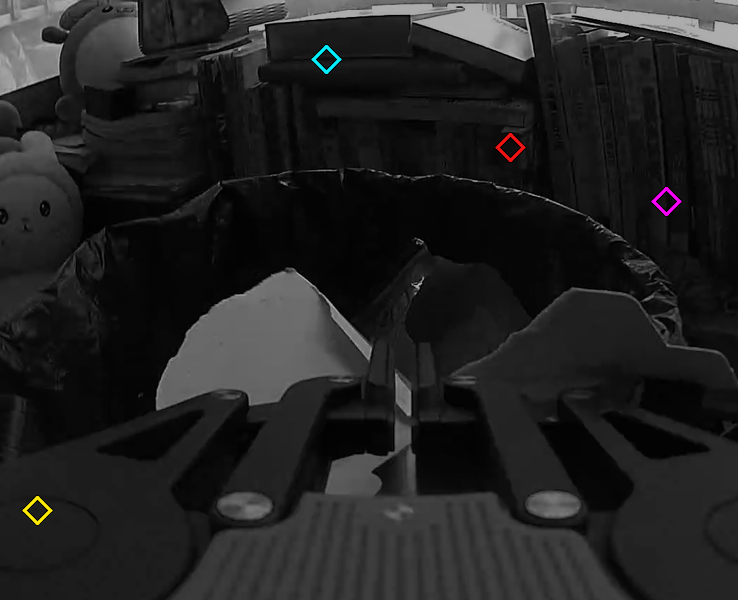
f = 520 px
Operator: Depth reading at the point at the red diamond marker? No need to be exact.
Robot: 15 inches
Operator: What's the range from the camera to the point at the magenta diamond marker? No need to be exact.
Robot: 16 inches
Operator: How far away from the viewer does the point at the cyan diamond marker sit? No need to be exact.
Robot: 18 inches
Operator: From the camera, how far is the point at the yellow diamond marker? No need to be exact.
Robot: 2 inches
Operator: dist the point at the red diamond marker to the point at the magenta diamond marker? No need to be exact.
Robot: 6 inches
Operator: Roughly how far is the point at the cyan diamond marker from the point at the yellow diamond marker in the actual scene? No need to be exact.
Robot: 19 inches
